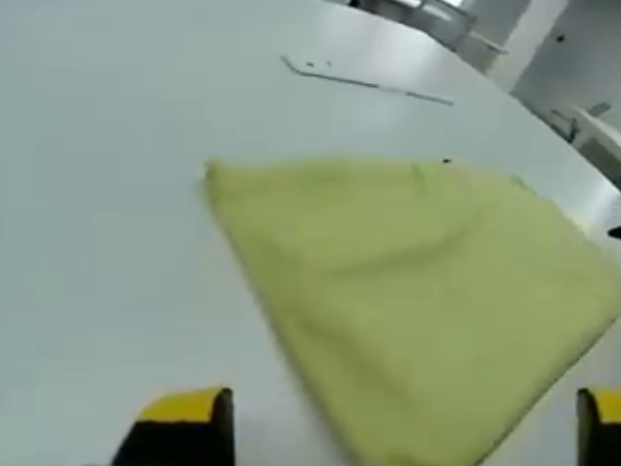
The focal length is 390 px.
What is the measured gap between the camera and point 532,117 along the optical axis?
817 mm

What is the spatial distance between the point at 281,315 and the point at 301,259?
0.04m

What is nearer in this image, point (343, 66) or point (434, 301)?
point (434, 301)

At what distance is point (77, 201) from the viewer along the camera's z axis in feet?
0.62

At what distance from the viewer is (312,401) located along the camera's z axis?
5.99 inches

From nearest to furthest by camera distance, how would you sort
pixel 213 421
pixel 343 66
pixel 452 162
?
pixel 213 421, pixel 452 162, pixel 343 66

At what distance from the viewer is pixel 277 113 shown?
33.3cm

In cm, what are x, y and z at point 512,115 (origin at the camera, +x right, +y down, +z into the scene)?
(42.2, -25.7, 71.1)

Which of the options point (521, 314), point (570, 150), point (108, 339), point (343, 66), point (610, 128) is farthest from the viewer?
point (610, 128)

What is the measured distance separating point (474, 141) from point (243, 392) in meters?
0.45

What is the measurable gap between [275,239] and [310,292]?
0.04m

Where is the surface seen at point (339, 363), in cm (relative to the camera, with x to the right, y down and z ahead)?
(1.1, 5.8, 16.5)

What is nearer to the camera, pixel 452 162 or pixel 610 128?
pixel 452 162

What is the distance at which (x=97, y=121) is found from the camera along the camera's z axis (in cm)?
24.2

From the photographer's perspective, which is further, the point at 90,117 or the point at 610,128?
the point at 610,128

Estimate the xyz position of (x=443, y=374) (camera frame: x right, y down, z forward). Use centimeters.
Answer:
(6.5, 7.3, 17.8)

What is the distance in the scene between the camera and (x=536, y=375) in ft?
0.63

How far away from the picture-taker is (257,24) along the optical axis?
0.53 m

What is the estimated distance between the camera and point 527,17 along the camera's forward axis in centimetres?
331.3

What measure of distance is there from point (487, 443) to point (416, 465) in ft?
0.16

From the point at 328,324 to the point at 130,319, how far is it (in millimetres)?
92

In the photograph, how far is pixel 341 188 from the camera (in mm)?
269

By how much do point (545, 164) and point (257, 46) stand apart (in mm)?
481
